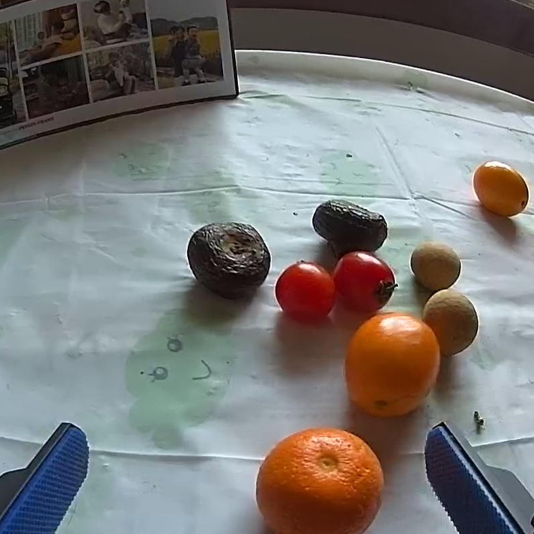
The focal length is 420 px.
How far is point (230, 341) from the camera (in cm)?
17.9
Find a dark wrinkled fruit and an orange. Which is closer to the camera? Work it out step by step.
Dark wrinkled fruit: pixel (229, 259), depth ≈ 18.7 cm
Orange: pixel (319, 482), depth ≈ 10.8 cm
Depths: 10.8 < 18.7
Closer: orange
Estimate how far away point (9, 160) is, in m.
0.306
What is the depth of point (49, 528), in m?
0.082
